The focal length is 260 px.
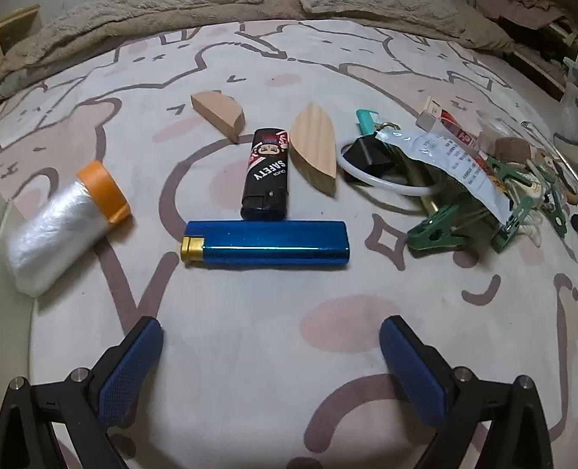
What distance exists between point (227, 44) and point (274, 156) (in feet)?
1.118

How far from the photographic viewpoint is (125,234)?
0.134m

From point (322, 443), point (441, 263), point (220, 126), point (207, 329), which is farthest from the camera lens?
point (220, 126)

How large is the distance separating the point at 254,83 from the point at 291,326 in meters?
0.253

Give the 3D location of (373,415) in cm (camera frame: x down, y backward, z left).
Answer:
(7.5, -8.6, -3.7)

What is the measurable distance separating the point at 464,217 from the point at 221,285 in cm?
14.3

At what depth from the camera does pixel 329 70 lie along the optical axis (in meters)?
0.285

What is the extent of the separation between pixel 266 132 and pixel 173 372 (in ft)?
0.527

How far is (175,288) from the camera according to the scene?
0.117 meters

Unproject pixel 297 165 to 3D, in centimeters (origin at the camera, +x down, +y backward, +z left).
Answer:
(-4.5, -16.5, -0.6)

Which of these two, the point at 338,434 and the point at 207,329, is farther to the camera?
the point at 207,329

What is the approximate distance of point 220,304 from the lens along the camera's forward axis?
11.4cm

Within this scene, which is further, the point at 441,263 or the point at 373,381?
the point at 441,263

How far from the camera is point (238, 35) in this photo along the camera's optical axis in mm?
377

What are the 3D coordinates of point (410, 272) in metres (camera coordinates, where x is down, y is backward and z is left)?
(0.020, -0.127, -0.064)

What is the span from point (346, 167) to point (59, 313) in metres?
0.193

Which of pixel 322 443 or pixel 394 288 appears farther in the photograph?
pixel 394 288

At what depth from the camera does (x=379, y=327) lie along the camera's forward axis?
11.0cm

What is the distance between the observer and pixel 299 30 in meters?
0.410

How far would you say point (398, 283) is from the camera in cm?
12.4

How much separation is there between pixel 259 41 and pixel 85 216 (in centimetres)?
40.4

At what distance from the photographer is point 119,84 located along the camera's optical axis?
0.921 ft

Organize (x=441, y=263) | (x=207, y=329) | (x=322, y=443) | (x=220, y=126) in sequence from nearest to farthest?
(x=322, y=443)
(x=207, y=329)
(x=441, y=263)
(x=220, y=126)
